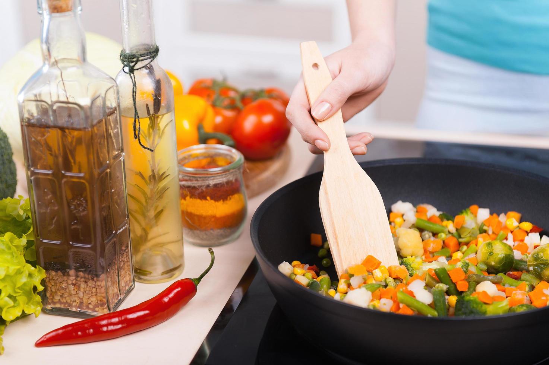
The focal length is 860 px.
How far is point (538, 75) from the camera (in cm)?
111.7
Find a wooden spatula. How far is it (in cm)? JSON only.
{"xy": [345, 186], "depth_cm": 80.0}
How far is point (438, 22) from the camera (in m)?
1.175
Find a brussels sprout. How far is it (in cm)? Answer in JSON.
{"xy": [495, 256], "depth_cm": 78.2}
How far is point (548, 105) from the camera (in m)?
1.128
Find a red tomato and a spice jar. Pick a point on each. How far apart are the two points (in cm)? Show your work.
Red tomato: at (261, 129), depth: about 102.8 cm
Spice jar: at (211, 193), depth: about 84.9 cm
Difference in the image plane: about 8.9 cm
Depth difference = 102.8 - 84.9 = 17.9 cm
Total distance = sqrt(difference in the image plane^2 + depth difference^2) = sqrt(8.9^2 + 17.9^2) = 20.0 cm
